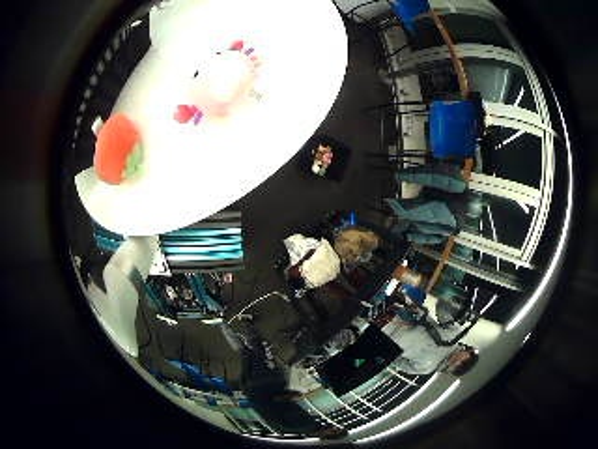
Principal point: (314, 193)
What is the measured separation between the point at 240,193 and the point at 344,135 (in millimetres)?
1270

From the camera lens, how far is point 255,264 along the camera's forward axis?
1056mm

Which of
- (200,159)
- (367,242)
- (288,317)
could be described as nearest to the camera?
(200,159)

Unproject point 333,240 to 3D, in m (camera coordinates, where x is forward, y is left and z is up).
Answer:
(1.136, -0.135, -0.402)

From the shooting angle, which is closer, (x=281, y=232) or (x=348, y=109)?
(x=281, y=232)

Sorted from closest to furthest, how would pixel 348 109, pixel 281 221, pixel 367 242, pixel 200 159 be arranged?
pixel 200 159 → pixel 367 242 → pixel 281 221 → pixel 348 109

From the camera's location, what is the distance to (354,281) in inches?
52.89

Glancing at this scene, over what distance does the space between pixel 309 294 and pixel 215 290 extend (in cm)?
88.2

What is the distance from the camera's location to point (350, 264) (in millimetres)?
1159

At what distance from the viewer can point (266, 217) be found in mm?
1038

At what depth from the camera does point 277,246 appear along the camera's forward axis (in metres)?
1.13

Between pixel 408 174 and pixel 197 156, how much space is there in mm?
1326

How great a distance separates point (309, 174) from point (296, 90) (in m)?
0.90

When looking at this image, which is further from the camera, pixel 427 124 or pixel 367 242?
pixel 427 124

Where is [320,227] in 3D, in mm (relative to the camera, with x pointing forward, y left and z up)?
(1319, -29, -333)

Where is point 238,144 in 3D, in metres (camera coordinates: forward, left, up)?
(0.244, 0.156, 0.093)

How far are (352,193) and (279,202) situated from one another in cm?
80.3

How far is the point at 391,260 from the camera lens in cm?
72.3

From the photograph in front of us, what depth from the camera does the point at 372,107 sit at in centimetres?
130.3

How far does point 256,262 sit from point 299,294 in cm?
47.0

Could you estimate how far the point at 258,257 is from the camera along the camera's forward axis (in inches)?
41.81

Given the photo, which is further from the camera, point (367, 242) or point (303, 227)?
point (303, 227)

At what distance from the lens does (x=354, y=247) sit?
95.8 centimetres
